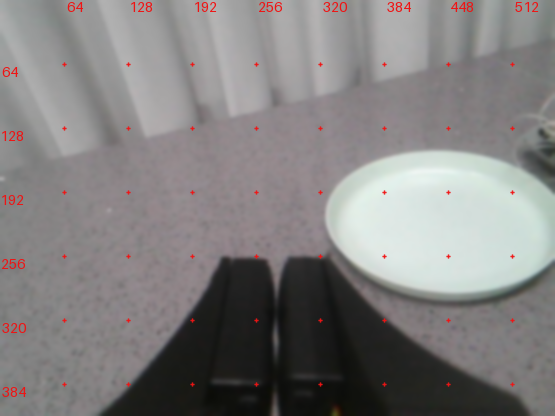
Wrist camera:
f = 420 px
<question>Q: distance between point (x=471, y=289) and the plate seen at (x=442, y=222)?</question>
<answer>My estimate is 77 mm.</answer>
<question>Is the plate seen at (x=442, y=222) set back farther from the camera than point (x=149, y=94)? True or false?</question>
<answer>False.</answer>
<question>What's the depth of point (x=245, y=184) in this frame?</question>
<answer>481 mm, roughly.</answer>
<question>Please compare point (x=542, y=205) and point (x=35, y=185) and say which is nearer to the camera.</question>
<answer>Looks like point (x=542, y=205).</answer>
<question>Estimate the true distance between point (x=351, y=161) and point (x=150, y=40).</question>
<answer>The distance is about 321 mm.</answer>
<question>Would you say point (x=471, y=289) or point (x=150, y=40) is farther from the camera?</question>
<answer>Point (x=150, y=40), it's more distant.</answer>
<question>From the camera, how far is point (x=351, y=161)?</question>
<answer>Somewhere near 481 mm.</answer>
